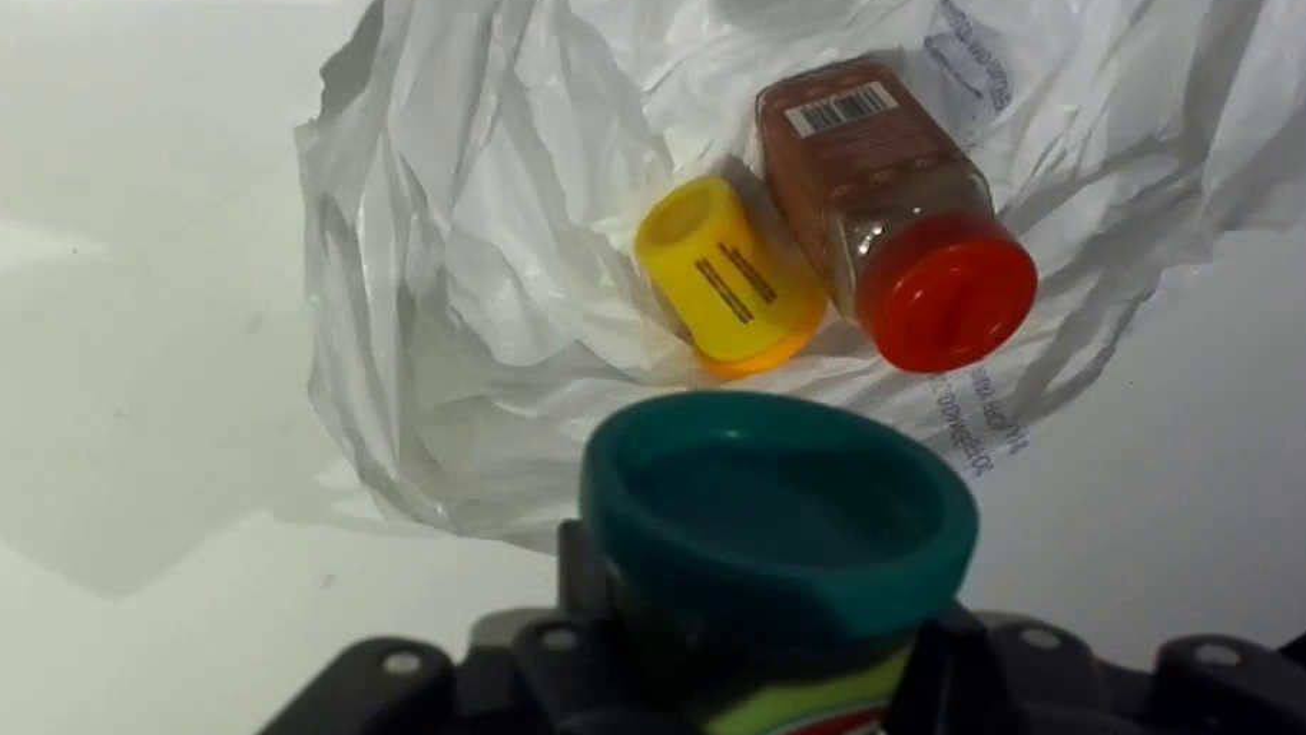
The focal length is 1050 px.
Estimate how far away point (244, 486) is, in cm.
44.2
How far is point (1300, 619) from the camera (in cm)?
69.4
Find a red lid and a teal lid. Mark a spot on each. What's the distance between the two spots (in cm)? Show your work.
Red lid: pixel (948, 281), depth ≈ 27.2 cm
Teal lid: pixel (776, 517), depth ≈ 14.2 cm
Difference across the image ≈ 9.1 cm
Depth difference = 27.2 - 14.2 = 13.0 cm
Straight-line distance = √(difference across the image² + depth difference²) = √(9.1² + 13.0²) = 15.9 cm
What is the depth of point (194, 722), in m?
0.56
